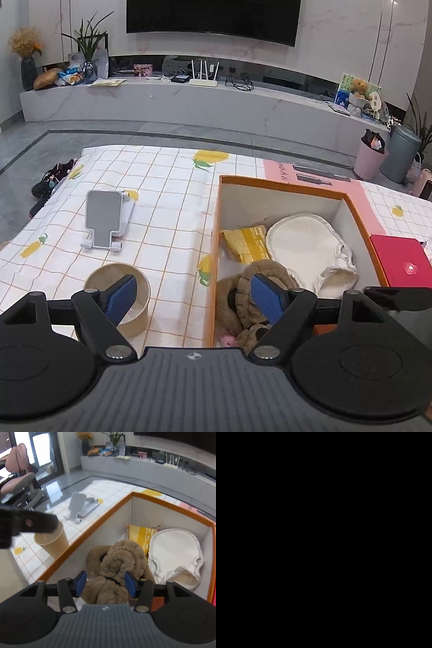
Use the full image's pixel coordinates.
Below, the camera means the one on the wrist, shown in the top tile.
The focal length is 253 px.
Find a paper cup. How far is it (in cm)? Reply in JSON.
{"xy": [141, 318], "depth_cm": 24.0}
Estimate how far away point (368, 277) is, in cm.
26.3
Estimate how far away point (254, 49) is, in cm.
148.4
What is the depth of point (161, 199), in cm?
48.5
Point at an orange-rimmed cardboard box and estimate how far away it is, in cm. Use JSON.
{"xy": [284, 187], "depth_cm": 36.1}
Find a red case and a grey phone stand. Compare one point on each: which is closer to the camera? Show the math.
Red case: pixel (405, 263), depth ≈ 24.5 cm
Grey phone stand: pixel (106, 219), depth ≈ 38.5 cm
Comparison: 24.5 < 38.5
Closer: red case
